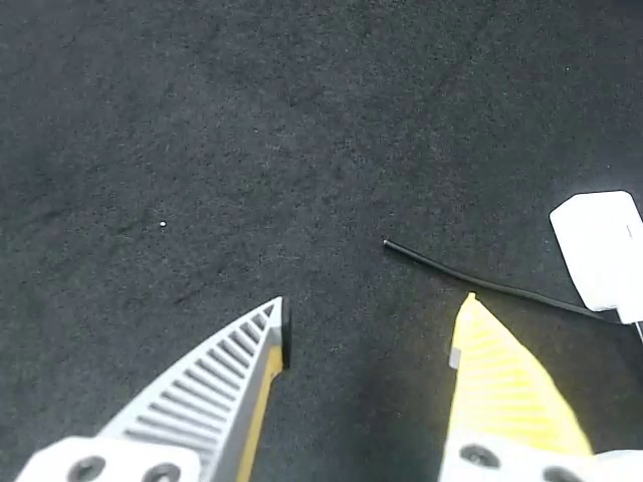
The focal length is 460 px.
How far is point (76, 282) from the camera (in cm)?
18.5
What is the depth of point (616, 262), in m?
0.188
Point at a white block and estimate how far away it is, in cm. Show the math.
Location: (599, 249)
Edge pixels: (586, 193), (632, 323)
Apparent size = √((632 - 586)² + (323 - 193)²) = 138 px
Physical size ≈ 5.9 cm
Depth = focal length · physical size / apparent size = 460 · 5.9 / 138 = 19.7 cm
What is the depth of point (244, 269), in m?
0.193
